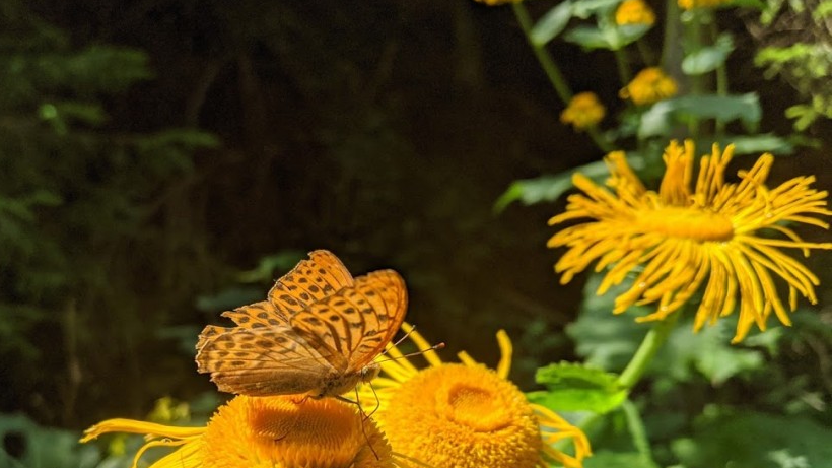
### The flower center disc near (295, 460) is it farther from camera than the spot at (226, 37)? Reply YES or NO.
NO.

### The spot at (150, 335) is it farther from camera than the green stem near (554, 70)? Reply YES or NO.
YES.

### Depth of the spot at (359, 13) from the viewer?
I'd estimate 52 centimeters.

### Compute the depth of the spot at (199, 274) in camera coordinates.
The depth is 52 centimeters.

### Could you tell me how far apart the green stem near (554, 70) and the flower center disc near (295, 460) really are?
About 25 centimeters apart.

